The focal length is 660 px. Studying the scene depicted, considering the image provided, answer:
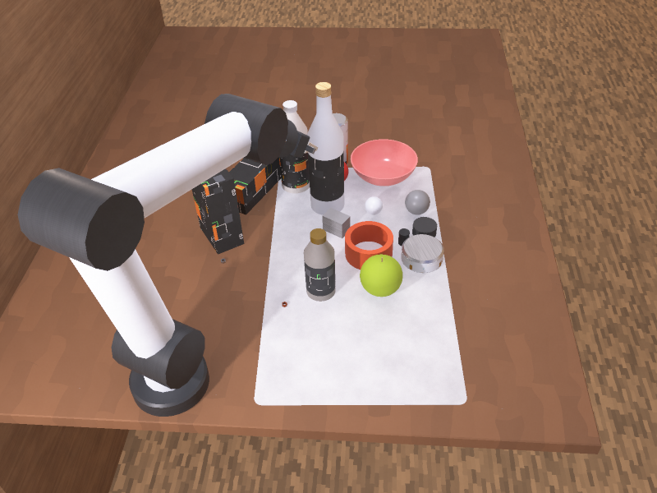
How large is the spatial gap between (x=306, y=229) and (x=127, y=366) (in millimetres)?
512

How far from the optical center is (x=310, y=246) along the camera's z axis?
1202 mm

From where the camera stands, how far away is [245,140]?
108.4 centimetres

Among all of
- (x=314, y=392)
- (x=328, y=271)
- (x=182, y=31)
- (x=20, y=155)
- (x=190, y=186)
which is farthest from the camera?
(x=182, y=31)

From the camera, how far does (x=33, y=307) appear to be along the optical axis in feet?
4.219

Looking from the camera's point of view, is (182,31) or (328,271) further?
(182,31)

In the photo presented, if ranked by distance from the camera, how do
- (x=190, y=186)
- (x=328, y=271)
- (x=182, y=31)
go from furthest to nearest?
(x=182, y=31) → (x=328, y=271) → (x=190, y=186)

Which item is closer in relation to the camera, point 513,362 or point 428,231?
point 513,362

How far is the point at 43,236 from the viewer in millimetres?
795

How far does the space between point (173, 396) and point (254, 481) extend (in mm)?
857

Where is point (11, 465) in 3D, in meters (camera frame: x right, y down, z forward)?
(-0.639, 0.441, 1.323)

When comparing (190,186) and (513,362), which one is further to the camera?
(513,362)

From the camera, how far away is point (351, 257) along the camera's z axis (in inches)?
52.27

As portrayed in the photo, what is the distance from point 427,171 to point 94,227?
959mm

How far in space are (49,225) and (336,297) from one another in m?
0.623

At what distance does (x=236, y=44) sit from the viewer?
205.6 centimetres

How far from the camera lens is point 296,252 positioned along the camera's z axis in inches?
54.19

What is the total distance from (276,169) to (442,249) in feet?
1.456

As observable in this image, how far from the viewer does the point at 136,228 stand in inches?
32.97

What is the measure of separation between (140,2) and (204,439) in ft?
4.285

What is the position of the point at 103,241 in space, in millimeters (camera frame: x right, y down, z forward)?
(-270, -6, 789)

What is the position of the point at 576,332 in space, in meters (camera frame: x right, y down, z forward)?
(0.824, 0.286, 2.186)

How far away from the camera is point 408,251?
132.1 cm
